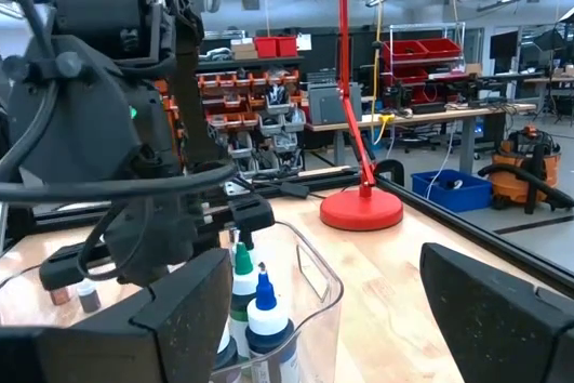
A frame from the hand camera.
fingertip plane to the tray seen at (x=304, y=265):
31.6 centimetres
Wrist image vertical direction from the gripper's centerline for the tray seen at (x=304, y=265):
Down
